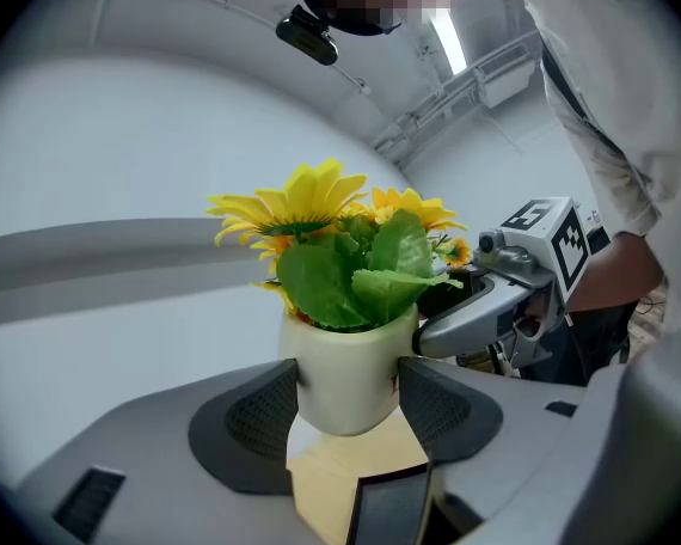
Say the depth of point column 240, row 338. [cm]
Roughly 49.5 cm
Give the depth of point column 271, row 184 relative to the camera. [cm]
Roughly 64.1 cm
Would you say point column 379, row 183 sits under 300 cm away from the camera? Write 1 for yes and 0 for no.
1
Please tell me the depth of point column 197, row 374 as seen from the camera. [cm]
Roughly 37.5 cm
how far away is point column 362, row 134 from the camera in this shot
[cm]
Roughly 203.5 cm
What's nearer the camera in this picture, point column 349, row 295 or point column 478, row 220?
Point column 349, row 295
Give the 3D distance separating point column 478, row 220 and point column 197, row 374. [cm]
Roughly 325.7 cm
